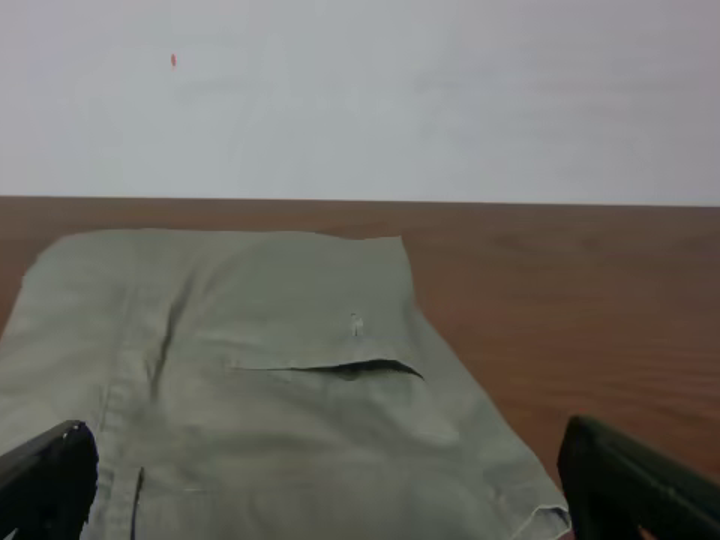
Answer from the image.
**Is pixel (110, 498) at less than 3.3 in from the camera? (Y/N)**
N

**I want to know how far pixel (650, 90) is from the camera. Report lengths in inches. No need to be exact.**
Its depth is about 22 in.

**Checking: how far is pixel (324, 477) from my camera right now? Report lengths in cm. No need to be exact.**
It's 21 cm away.

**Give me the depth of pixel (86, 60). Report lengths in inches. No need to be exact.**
Estimated at 21 in.

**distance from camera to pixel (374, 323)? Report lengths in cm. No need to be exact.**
I'd estimate 28 cm.

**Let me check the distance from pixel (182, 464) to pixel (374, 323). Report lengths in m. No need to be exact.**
0.13 m or so.

